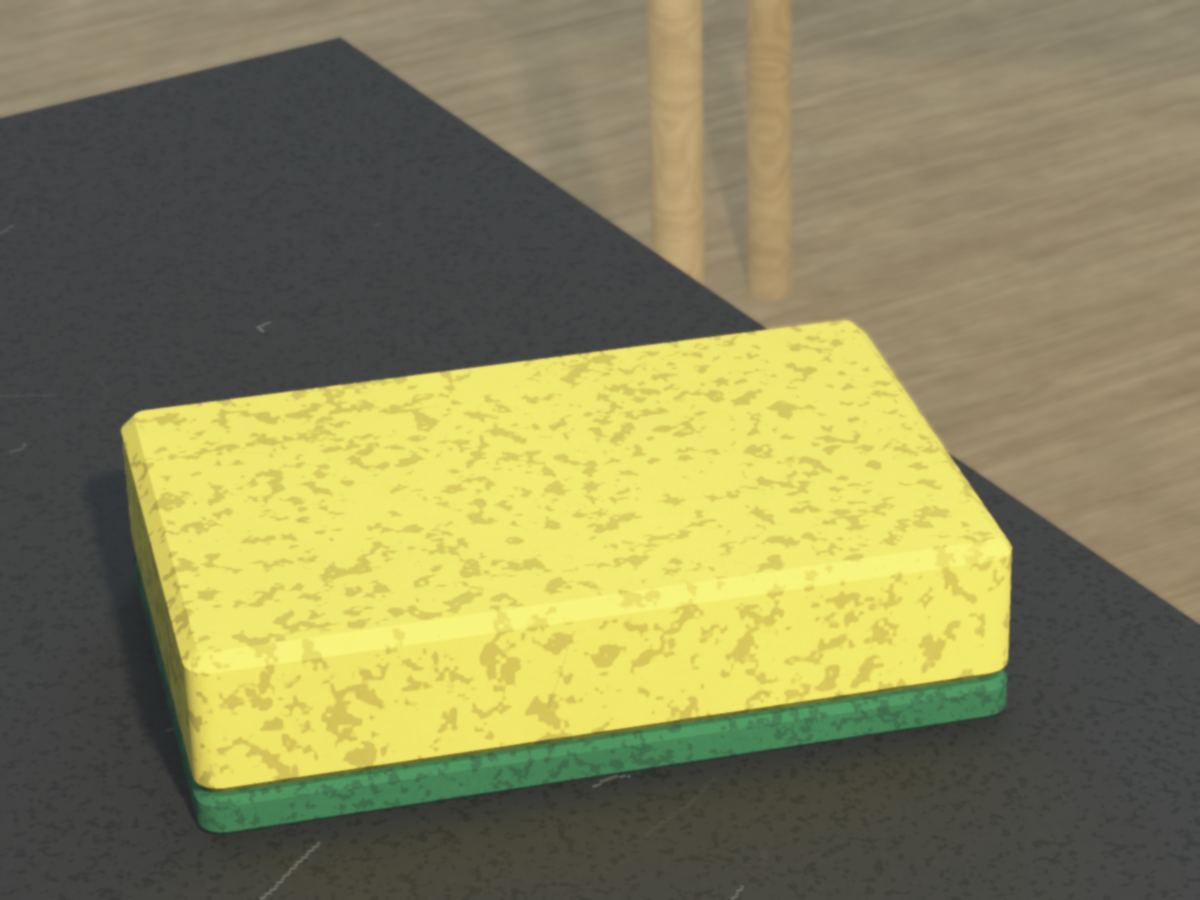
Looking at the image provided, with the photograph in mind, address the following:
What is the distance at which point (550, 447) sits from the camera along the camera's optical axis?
51.8cm

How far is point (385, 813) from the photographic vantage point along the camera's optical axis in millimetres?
487

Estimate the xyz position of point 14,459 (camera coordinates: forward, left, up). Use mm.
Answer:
(577, 93, -2)

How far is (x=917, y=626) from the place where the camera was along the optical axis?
0.493m

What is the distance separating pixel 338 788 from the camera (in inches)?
19.02

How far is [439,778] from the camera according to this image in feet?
1.594

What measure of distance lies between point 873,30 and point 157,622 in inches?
89.10

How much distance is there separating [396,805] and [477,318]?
14.9 centimetres

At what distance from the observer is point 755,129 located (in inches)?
89.64

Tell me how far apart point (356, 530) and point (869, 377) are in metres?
0.084

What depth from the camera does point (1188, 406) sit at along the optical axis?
86.16 inches

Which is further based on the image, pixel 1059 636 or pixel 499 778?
pixel 1059 636

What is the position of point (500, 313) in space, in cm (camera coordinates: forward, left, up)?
(61.9, 1.7, 2.3)

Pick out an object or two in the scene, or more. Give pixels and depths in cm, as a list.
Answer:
- sponge (556, 573): 48.7 cm

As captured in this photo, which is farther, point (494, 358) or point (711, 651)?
point (494, 358)

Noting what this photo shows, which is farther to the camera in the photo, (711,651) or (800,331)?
(800,331)

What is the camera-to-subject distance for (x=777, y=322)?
7.550 feet

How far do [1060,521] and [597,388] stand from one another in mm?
1559
